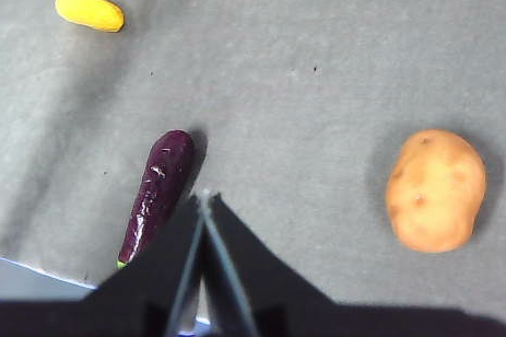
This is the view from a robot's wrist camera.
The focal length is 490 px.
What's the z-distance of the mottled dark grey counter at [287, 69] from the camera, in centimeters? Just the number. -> 51.6
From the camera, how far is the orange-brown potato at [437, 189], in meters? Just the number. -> 0.346
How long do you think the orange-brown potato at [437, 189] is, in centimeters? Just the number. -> 9.1
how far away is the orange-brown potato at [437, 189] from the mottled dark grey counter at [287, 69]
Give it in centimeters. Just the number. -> 21.1
